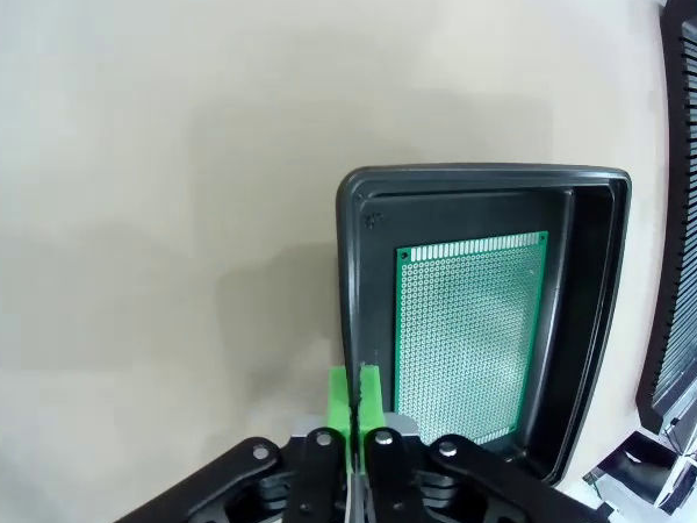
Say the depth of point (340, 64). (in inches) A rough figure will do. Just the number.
6
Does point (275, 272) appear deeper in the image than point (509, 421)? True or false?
False.
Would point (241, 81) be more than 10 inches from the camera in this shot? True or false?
False.
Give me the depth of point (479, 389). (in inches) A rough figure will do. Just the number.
7
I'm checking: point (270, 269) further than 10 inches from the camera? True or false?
False.
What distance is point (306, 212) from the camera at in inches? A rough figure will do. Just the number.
7
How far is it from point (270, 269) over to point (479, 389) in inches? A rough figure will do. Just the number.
4
